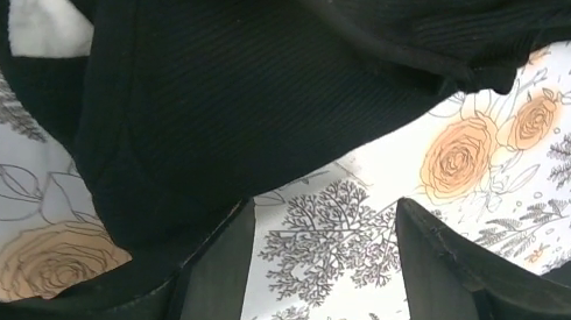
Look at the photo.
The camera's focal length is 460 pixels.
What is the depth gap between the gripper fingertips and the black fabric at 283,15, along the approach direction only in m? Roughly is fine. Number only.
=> 0.02
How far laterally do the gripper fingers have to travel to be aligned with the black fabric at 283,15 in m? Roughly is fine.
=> left by 0.01
